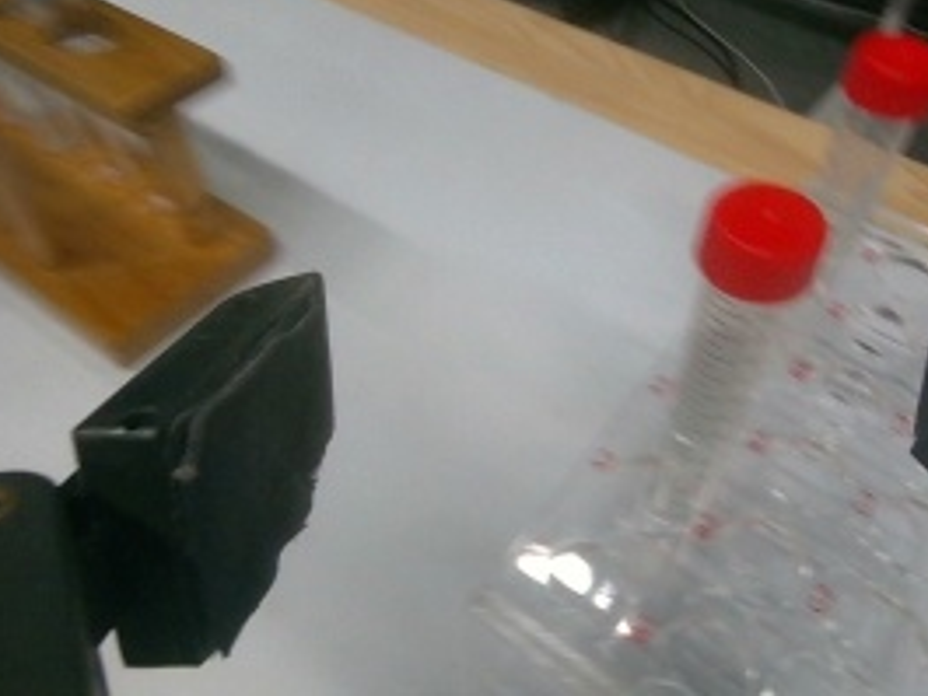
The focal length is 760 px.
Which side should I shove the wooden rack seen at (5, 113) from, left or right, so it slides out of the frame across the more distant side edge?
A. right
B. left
B

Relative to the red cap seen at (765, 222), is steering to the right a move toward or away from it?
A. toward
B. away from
A

